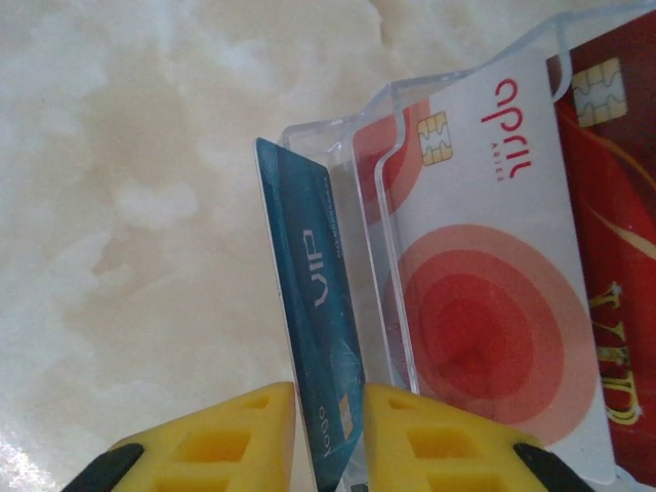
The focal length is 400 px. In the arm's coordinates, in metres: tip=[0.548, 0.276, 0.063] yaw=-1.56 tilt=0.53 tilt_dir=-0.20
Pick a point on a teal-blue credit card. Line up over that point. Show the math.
Teal-blue credit card: at (318, 296)
Where the gripper would land: (313, 361)
Offset right in the image ≈ -0.001 m
Offset up in the image ≈ 0.024 m
Image right, in the arm's axes = (cos(yaw), sin(yaw)) = (cos(-1.56), sin(-1.56)) = (0.011, -1.000)
Image up, in the arm's axes = (-sin(yaw), cos(yaw)) = (1.000, 0.011)
Move = offset right × image right + offset up × image up = -0.001 × (0.011, -1.000) + 0.024 × (1.000, 0.011) = (0.024, 0.001) m
New position = tip + move = (0.548, 0.276) + (0.024, 0.001) = (0.572, 0.277) m
Length of the move = √(0.024² + 0.001²) = 0.024 m
Lined up before moving (within 0.02 m)? 0.024 ≥ 0.02, so no
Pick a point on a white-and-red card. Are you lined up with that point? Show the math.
White-and-red card: at (482, 287)
Where the gripper would land: (313, 361)
Offset right in the image ≈ 0.034 m
Offset up in the image ≈ 0.027 m
Image right, in the arm's axes = (cos(yaw), sin(yaw)) = (cos(-1.56), sin(-1.56)) = (0.011, -1.000)
Image up, in the arm's axes = (-sin(yaw), cos(yaw)) = (1.000, 0.011)
Move = offset right × image right + offset up × image up = 0.034 × (0.011, -1.000) + 0.027 × (1.000, 0.011) = (0.027, -0.034) m
New position = tip + move = (0.548, 0.276) + (0.027, -0.034) = (0.575, 0.242) m
Length of the move = √(0.027² + (-0.034)²) = 0.043 m
Lined up (within 0.02 m)? 0.043 ≥ 0.02, so no
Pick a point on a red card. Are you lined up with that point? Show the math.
Red card: at (606, 204)
Where the gripper would land: (313, 361)
Offset right in the image ≈ 0.051 m
Offset up in the image ≈ 0.043 m
Image right, in the arm's axes = (cos(yaw), sin(yaw)) = (cos(-1.56), sin(-1.56)) = (0.011, -1.000)
Image up, in the arm's axes = (-sin(yaw), cos(yaw)) = (1.000, 0.011)
Move = offset right × image right + offset up × image up = 0.051 × (0.011, -1.000) + 0.043 × (1.000, 0.011) = (0.044, -0.051) m
New position = tip + move = (0.548, 0.276) + (0.044, -0.051) = (0.592, 0.225) m
Length of the move = √(0.044² + (-0.051)²) = 0.067 m
Lined up (within 0.02 m)? 0.067 ≥ 0.02, so no
